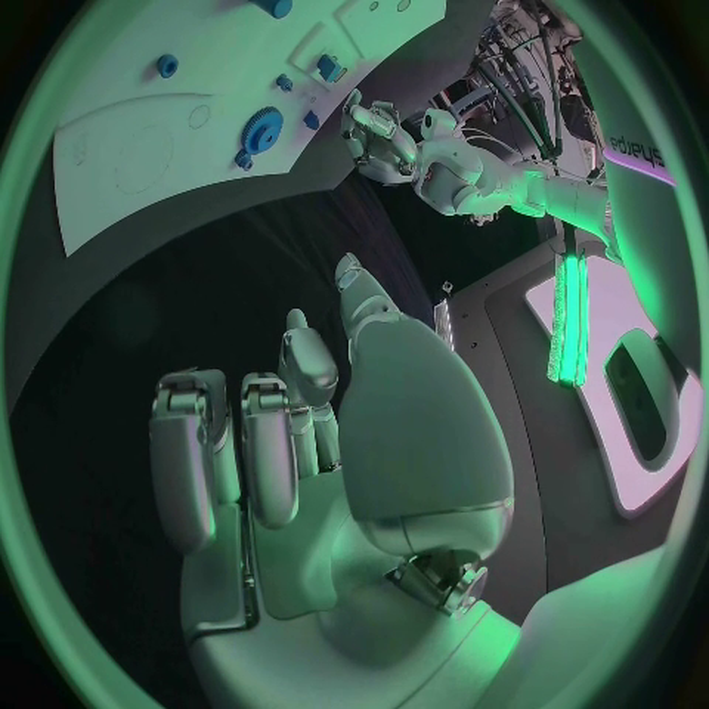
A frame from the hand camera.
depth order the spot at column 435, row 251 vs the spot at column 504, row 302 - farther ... spot at column 435, row 251
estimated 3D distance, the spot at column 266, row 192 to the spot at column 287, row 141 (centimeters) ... 13
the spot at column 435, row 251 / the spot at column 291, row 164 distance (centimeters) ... 249
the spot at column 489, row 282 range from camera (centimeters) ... 218
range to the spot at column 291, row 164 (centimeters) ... 32
